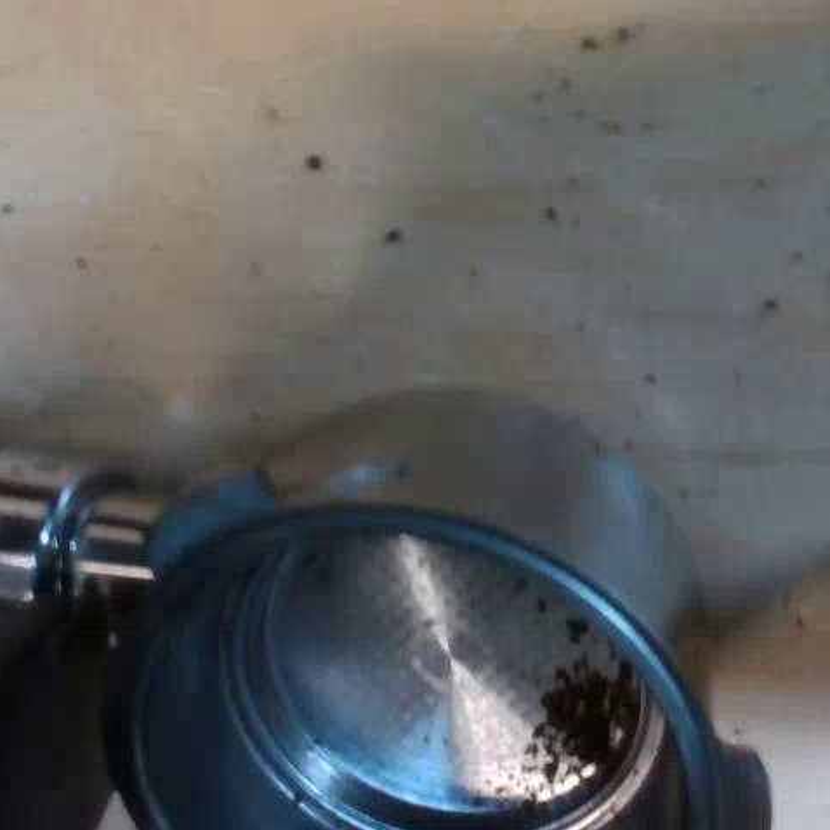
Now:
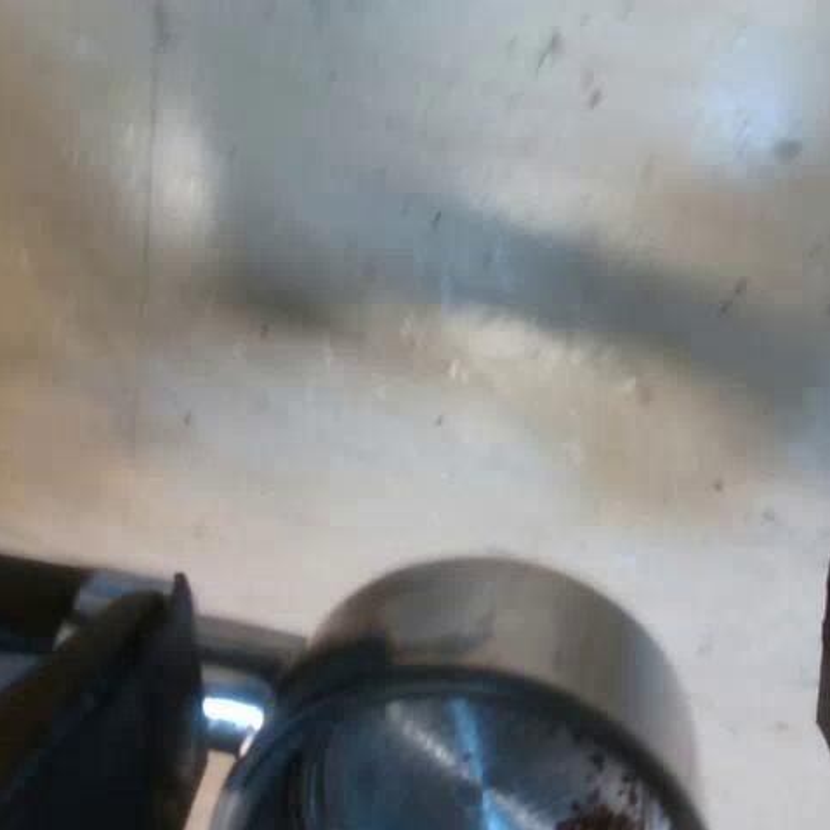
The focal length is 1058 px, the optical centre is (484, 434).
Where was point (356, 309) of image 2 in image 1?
out of view
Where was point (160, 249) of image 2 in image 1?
out of view
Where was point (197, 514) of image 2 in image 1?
out of view
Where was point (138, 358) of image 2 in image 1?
out of view
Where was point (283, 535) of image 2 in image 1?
out of view
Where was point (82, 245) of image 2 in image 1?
out of view
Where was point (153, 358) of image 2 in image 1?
out of view
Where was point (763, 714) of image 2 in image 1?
out of view
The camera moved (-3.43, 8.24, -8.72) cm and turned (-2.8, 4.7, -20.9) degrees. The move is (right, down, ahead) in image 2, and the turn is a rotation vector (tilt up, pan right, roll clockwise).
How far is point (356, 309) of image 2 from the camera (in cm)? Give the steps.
Same point in image 1: out of view, so can't triangulate
Depth by eye ≈ 25.5 cm
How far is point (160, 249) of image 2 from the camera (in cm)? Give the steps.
Same point in image 1: out of view, so can't triangulate
Depth by eye ≈ 26.7 cm
